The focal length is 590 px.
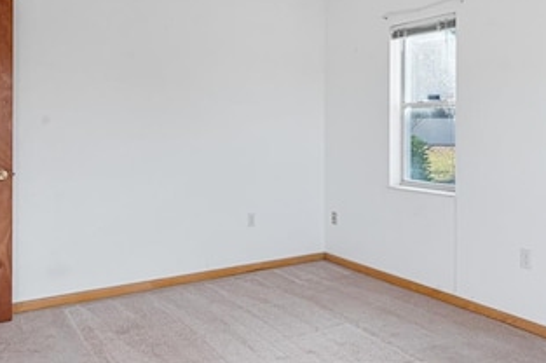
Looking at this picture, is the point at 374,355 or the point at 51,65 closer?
the point at 374,355

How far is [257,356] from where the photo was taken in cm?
331

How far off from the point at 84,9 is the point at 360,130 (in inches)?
94.8

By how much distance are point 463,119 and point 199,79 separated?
82.5 inches

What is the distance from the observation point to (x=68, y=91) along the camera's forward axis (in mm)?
4182

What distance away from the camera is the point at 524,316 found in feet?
11.9

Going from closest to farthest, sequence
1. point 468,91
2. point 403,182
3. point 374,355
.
point 374,355 → point 468,91 → point 403,182

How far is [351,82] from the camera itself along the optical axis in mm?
5075

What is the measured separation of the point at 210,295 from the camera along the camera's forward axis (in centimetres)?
443

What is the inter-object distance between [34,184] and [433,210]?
111 inches

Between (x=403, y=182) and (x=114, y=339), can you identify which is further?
(x=403, y=182)

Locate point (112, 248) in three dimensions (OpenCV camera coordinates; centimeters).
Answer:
(-117, 47, 445)

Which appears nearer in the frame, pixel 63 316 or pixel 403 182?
pixel 63 316

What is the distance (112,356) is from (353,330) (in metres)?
1.39

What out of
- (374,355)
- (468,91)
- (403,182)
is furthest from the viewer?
(403,182)

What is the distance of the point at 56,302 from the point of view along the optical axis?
13.9ft

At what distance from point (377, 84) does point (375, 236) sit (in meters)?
1.26

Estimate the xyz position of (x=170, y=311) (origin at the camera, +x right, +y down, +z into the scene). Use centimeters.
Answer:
(-68, 85, 410)

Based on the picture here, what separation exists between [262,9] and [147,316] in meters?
2.66

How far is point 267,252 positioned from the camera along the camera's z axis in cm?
520

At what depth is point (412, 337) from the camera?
3.54 m

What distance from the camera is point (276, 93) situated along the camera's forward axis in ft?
16.9

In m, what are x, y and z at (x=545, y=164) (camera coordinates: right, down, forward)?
(1.63, -0.10, 3.43)
